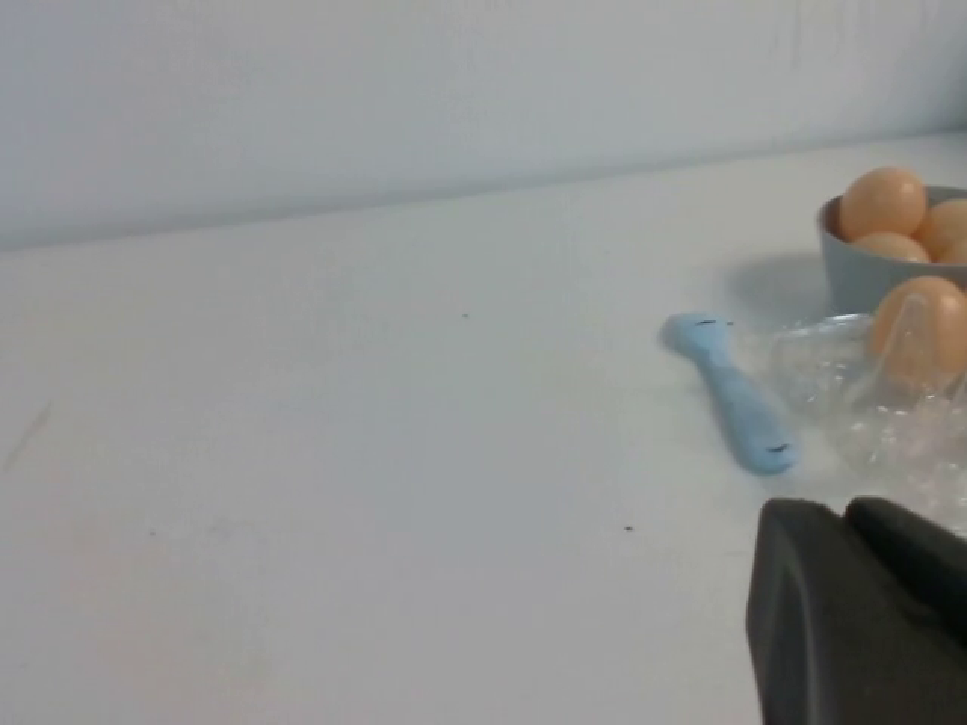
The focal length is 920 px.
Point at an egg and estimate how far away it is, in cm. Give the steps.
Pixel: (884, 200)
Endpoints: (878, 170), (884, 230)
Apparent span = √((884 − 878)² + (230 − 170)²) = 60 px
True span ≈ 3.4 cm
Distance from the camera = focal length × true span ÷ apparent span = 920 × 3.4 ÷ 60 = 52.1 cm
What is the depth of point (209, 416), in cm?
50.5
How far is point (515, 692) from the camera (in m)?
0.321
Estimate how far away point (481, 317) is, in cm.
57.4
